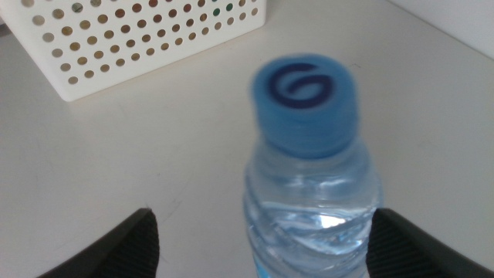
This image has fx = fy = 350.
Aligning the claw with the dustbin located at (147,42) in the gripper frame takes 10 cm to the left and 4 cm up.
Depth-wise, along the approach, the dustbin located at (147,42) lies in front of the fingers by 25 cm.
